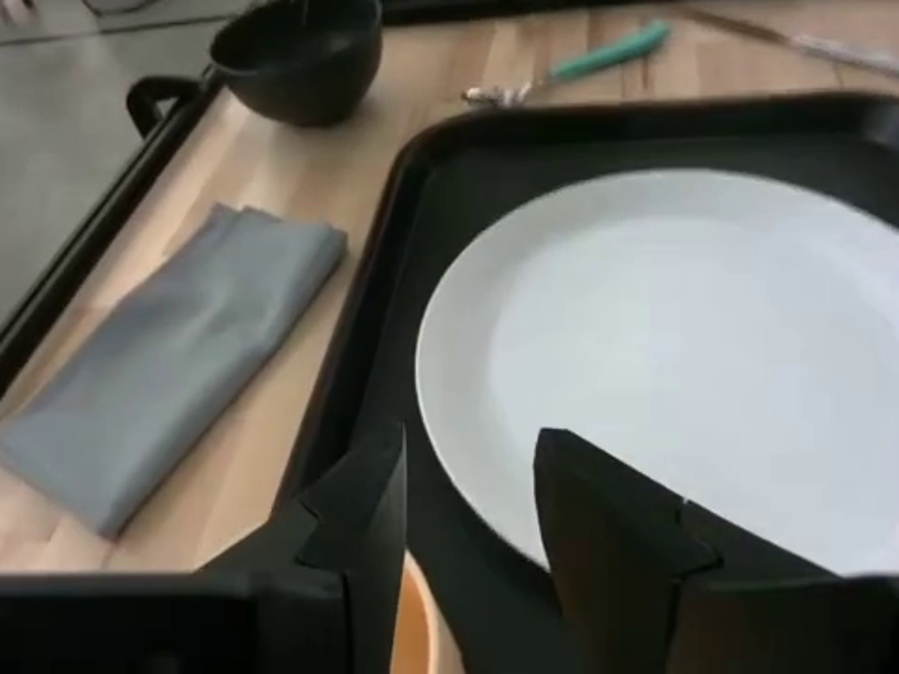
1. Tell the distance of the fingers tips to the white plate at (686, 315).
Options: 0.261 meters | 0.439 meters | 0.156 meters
0.261 meters
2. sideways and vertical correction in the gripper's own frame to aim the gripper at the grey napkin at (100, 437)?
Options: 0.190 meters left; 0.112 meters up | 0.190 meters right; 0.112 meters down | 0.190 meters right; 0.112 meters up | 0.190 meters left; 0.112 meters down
0.190 meters left; 0.112 meters down
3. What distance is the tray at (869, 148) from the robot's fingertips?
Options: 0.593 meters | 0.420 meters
0.420 meters
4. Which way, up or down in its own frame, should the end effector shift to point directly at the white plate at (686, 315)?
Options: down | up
down
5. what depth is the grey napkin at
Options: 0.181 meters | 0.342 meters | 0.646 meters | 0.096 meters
0.342 meters
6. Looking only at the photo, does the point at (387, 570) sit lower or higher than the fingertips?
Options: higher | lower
lower
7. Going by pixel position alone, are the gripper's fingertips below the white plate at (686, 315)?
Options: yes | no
yes
